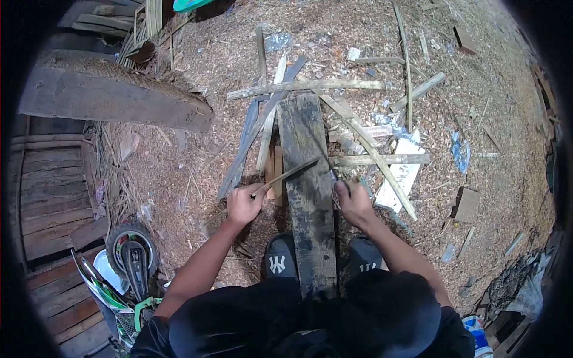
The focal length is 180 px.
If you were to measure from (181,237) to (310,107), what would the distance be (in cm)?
76.6

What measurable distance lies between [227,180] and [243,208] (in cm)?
16.5

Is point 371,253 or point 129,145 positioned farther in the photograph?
point 129,145

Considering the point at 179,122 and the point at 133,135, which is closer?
the point at 179,122

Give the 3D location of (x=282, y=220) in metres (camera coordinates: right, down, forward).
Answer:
(-0.022, 0.114, 0.571)

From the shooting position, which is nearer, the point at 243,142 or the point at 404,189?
the point at 404,189

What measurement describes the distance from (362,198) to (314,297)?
0.366 meters

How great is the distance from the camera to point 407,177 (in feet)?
1.433

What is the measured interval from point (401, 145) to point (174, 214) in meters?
0.908

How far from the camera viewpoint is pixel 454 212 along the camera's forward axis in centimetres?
38.7

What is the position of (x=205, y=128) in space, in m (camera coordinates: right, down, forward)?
(-0.269, -0.181, 0.528)

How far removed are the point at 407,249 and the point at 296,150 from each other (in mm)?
356

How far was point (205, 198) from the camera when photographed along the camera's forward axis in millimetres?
638

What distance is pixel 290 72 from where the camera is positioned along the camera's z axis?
0.433 meters

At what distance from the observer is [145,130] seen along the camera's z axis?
67.9 cm

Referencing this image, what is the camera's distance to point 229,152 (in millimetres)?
563

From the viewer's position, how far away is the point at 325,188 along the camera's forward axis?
1.493ft

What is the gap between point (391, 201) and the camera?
46.1cm

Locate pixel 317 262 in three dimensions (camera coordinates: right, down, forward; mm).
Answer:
(81, 226, 491)

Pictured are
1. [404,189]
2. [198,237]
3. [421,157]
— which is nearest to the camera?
[421,157]

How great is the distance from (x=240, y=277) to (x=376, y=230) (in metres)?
0.558

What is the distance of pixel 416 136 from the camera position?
15.98 inches

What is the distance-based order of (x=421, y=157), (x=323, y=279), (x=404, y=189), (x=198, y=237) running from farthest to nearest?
1. (x=198, y=237)
2. (x=323, y=279)
3. (x=404, y=189)
4. (x=421, y=157)
